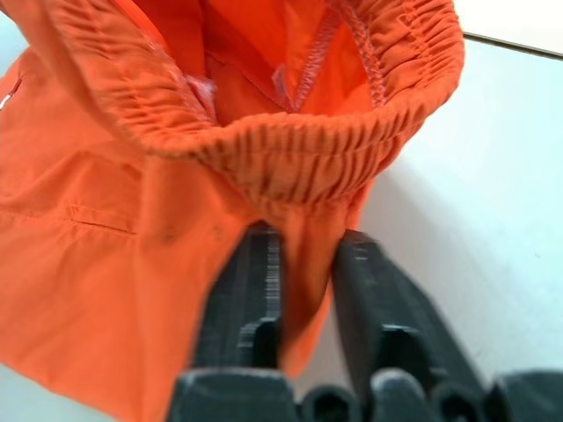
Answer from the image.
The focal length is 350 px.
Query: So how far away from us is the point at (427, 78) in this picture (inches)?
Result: About 3.5 inches.
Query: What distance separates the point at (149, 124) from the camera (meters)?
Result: Around 0.078 meters.
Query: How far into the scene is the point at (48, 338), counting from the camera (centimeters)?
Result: Estimated at 14.3 centimeters.
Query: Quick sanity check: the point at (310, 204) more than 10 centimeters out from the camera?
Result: No
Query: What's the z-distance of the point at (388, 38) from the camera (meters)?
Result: I'd estimate 0.100 meters.
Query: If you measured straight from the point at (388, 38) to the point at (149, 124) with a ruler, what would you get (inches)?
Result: 2.8 inches
